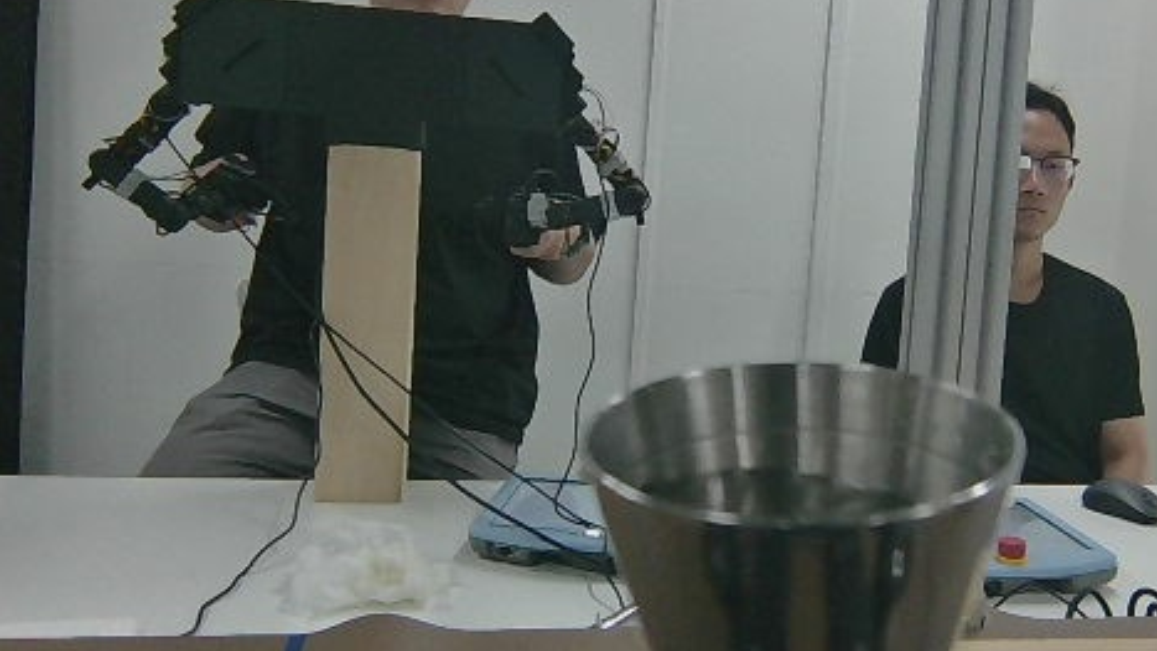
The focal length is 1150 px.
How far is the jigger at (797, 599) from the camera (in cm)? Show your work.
Real size ~ 3.8 cm
Endpoints: (635, 599), (982, 599)
Size in the image = 982 - 635 = 347 px
Depth = focal length * real size / size in the image = 1150 * 3.8 / 347 = 12.6 cm
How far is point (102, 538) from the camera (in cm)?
109.9
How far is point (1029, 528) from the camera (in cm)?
124.0
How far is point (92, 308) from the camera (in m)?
2.35
